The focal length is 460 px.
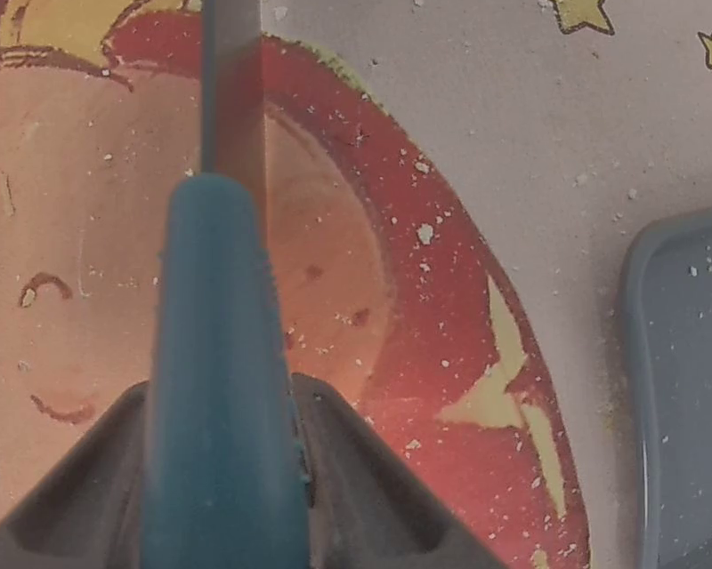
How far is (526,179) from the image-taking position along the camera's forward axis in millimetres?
121

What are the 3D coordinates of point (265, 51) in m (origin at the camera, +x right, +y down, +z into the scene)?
(-0.023, -0.063, 0.113)

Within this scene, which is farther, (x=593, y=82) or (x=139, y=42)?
(x=593, y=82)

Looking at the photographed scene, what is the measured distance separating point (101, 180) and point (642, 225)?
0.148 metres

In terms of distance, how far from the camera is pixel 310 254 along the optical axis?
111 millimetres

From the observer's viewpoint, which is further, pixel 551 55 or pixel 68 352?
pixel 551 55

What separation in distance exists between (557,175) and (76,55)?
139 mm

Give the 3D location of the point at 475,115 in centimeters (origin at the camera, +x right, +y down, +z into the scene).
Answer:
(3.4, -4.4, 12.0)

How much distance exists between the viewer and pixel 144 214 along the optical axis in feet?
0.342

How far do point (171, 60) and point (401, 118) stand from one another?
65 mm

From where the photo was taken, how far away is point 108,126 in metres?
0.103

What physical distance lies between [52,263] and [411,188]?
0.092 m

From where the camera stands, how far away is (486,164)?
0.120 m

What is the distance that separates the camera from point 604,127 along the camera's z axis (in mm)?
127

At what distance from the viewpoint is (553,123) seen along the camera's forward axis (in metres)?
0.124

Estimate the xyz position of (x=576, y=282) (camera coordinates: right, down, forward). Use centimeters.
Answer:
(5.7, 0.2, 12.2)

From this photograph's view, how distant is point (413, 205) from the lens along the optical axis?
0.379ft

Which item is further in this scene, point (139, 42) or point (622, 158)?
point (622, 158)

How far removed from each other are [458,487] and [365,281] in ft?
0.180

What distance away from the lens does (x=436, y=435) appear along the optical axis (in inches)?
4.46

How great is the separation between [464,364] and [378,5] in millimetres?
99
